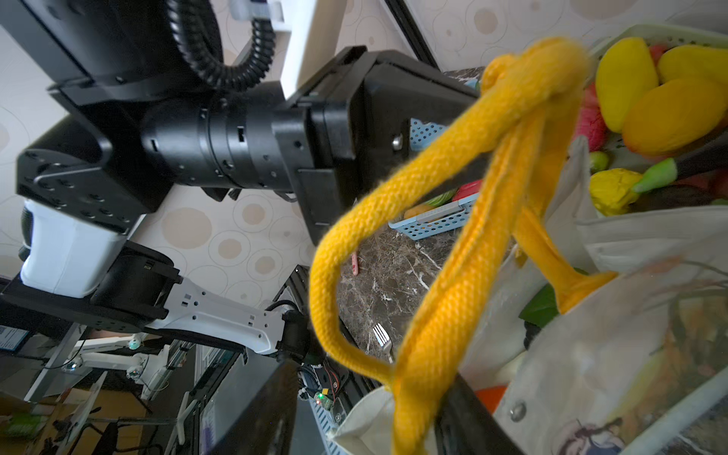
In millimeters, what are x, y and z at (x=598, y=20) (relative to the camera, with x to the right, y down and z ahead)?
(421, -345, 456)

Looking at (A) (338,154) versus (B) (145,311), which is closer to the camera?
(A) (338,154)

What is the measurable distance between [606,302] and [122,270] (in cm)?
47.5

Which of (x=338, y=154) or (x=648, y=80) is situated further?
(x=648, y=80)

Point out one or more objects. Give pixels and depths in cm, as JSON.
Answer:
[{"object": "green leaf", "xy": [539, 309], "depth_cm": 27.2}]

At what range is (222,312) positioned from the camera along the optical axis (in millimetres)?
397

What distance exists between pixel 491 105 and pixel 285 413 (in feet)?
0.36

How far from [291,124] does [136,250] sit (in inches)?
14.59

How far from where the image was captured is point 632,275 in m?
0.14

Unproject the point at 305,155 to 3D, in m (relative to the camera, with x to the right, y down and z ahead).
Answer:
(-0.022, -0.024, 0.095)

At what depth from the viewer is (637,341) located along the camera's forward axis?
173 millimetres

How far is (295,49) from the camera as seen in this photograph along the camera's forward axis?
0.317 ft

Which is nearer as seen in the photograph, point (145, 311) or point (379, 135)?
point (379, 135)

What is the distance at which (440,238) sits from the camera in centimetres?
51.3

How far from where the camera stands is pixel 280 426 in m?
0.08

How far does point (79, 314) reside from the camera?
10.94 inches

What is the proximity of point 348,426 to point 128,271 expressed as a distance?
0.32 metres

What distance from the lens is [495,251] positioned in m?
0.07
